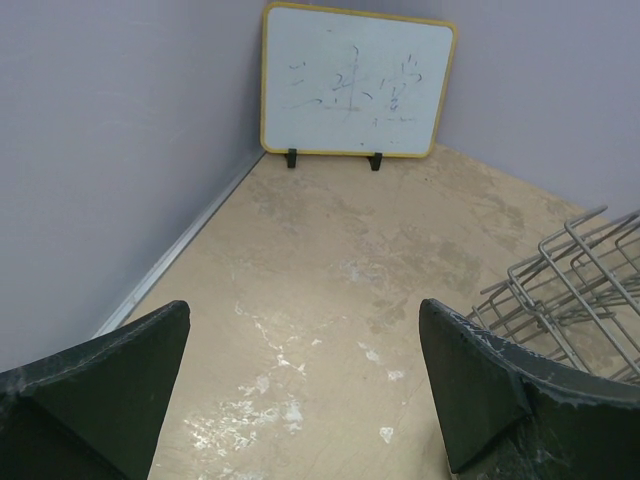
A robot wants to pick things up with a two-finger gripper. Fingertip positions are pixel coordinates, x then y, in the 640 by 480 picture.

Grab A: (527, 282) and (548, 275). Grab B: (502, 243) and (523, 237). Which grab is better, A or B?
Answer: A

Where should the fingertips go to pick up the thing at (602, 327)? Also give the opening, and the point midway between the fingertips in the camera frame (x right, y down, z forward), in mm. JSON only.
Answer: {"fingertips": [[541, 307], [563, 299]], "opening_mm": 28, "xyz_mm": [215, 56, 364]}

